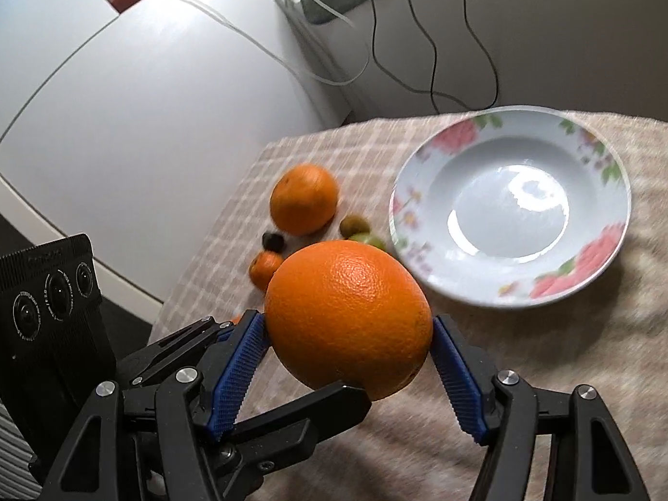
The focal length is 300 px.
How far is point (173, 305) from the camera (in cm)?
38.5
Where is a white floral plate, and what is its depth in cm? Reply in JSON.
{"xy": [509, 211], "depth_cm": 19.3}
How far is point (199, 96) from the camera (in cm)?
43.3
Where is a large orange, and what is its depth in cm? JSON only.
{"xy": [346, 313], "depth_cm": 9.2}
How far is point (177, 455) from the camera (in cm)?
4.4
